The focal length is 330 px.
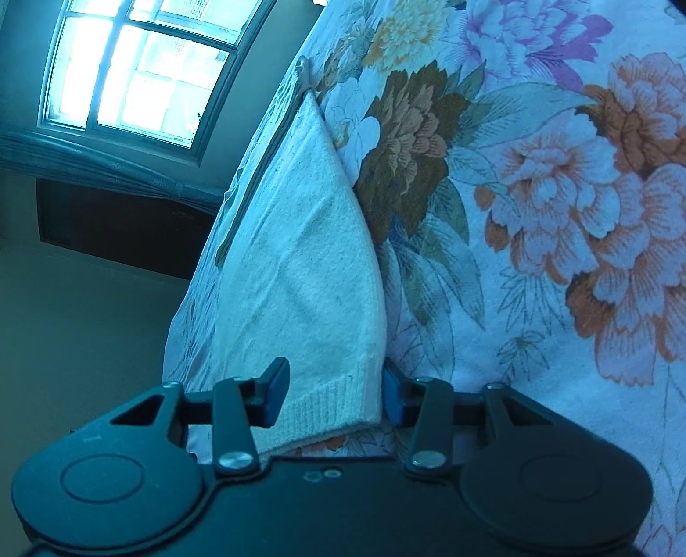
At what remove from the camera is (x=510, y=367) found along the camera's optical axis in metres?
0.102

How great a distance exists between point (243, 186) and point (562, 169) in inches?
21.18

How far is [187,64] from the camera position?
5.459ft

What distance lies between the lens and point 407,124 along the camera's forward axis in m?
0.184

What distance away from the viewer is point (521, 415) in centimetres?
7.2

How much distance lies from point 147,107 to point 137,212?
0.859m

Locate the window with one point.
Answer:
[136, 66]

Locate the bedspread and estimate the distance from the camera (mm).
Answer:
[562,189], 93 mm

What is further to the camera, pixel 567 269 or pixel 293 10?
pixel 293 10

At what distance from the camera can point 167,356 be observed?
1.065 meters

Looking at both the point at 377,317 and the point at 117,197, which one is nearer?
the point at 377,317

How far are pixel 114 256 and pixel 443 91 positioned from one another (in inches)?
125.95

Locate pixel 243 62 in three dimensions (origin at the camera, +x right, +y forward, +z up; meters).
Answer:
(-0.617, 1.678, 1.370)

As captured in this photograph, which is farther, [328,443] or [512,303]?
[328,443]

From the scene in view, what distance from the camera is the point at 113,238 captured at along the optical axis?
235.3cm

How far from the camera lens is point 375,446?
14.8 cm

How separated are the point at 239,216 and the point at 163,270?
2.686m

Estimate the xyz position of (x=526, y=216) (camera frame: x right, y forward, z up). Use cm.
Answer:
(6.8, 10.7, 2.4)

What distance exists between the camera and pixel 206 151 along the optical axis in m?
2.077
